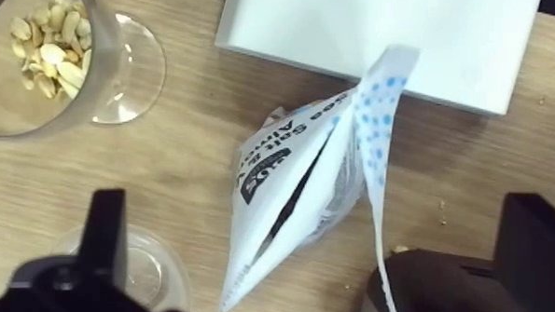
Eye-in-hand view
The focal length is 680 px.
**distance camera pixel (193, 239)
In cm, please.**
47.4 centimeters.

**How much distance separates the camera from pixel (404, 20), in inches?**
16.2 inches.

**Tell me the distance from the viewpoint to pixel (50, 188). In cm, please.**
46.6 centimeters.

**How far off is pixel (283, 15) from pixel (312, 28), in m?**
0.019 meters.

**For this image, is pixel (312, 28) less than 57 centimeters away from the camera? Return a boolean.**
True

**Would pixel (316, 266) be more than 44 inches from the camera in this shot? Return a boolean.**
False

